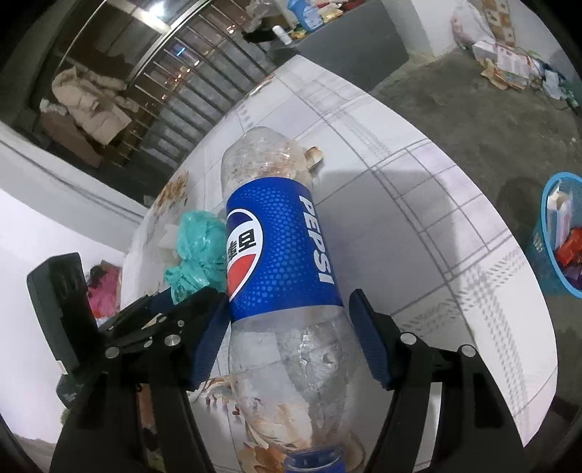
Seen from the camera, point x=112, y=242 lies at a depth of 110.2 cm.
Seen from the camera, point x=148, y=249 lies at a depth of 41.6 cm.
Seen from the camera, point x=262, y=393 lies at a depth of 7.8 cm.
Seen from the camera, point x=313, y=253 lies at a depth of 10.8 cm.
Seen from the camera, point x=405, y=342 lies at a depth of 6.9 cm.
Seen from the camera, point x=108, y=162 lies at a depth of 161.4 cm.
